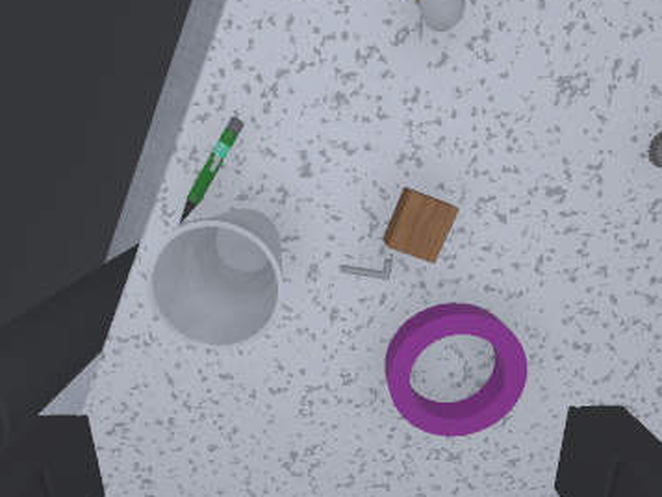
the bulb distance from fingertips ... 11.1 in
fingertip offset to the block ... 2.7 in right, 0.1 in up and 9.1 in forward
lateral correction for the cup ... 3.0 in left
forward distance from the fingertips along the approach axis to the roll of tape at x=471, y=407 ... 9.6 in
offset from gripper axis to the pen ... 3.1 in left and 1.7 in up
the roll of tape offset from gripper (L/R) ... 4.9 in right
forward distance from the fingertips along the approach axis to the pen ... 9.8 in
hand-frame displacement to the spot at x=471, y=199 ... 4.4 in right, 0.7 in up and 10.2 in forward
